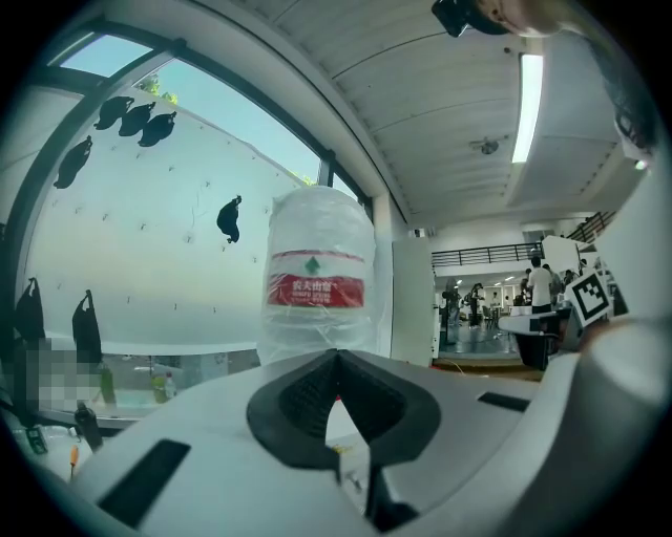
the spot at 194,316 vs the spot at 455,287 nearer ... the spot at 194,316
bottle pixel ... 316,277
